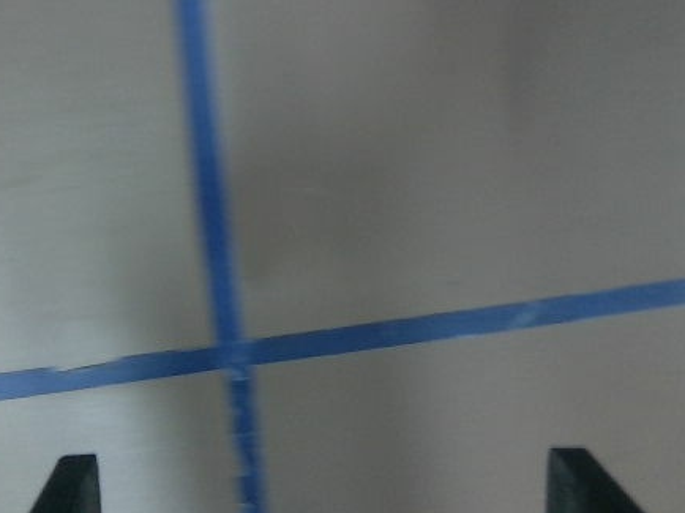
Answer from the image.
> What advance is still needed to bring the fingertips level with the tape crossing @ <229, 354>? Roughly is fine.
About 10cm along the axis.
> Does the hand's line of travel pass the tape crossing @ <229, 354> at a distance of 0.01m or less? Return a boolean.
False
